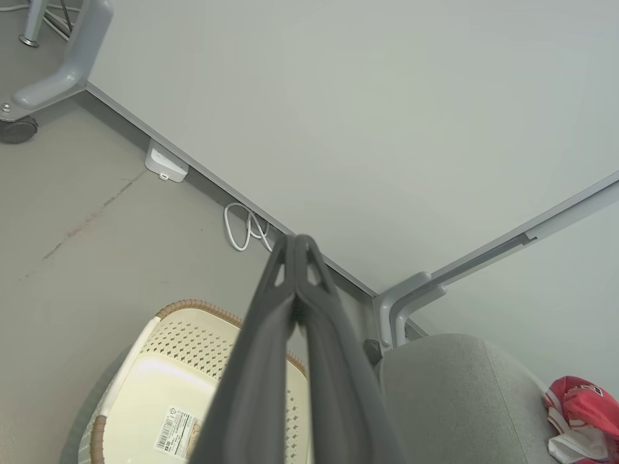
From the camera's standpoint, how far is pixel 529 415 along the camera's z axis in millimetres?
512

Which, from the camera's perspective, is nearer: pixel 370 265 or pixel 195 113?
pixel 195 113

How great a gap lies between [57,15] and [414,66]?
36.90 inches

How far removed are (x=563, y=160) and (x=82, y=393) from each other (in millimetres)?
948

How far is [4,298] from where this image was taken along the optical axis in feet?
1.330

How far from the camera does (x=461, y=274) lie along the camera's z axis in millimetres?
885

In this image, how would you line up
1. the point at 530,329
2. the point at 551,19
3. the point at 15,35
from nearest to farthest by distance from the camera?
the point at 551,19
the point at 15,35
the point at 530,329

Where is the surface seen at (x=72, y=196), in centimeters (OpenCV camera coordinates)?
(-43.1, -6.4, 55.0)

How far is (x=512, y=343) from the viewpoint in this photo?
3.461ft

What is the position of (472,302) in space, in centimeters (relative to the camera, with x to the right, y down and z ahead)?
(49.0, 21.3, 95.4)

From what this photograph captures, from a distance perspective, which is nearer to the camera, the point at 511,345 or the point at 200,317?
the point at 200,317

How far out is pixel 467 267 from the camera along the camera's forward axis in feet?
2.847

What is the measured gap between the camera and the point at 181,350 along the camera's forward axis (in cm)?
49.7

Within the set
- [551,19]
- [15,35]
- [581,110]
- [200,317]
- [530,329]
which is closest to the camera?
[200,317]

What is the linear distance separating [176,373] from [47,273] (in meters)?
0.250

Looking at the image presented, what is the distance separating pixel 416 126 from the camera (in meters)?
0.630

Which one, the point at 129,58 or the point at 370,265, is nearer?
the point at 129,58

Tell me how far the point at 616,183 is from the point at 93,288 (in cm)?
105.4

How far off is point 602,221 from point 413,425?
2.127ft

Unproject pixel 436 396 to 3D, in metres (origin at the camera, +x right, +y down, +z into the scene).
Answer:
(0.229, 0.297, 0.573)

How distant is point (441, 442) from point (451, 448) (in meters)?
0.019

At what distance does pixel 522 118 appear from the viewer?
602 mm

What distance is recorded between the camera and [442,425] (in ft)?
1.752
